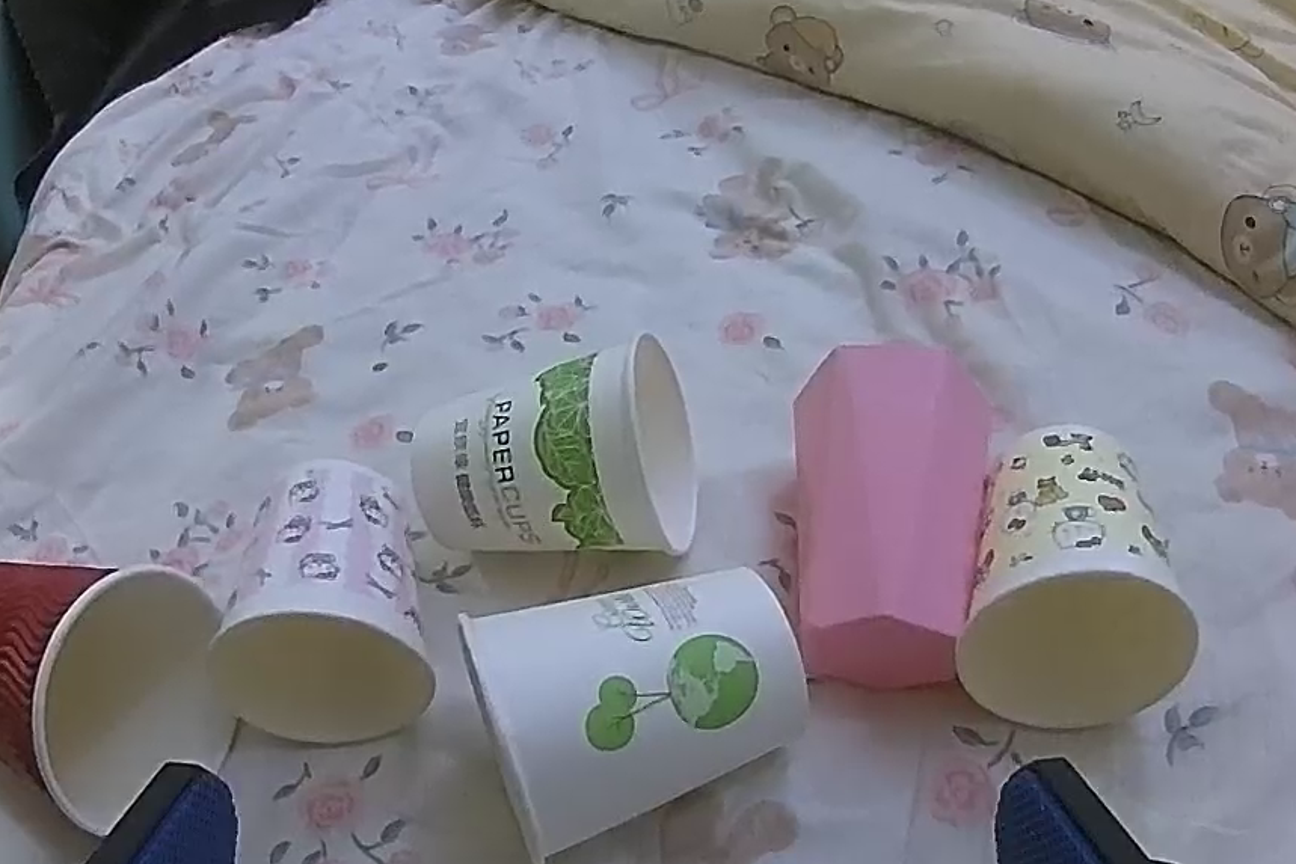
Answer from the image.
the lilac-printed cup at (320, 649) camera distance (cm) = 25.7
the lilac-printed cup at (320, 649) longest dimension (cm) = 8.8
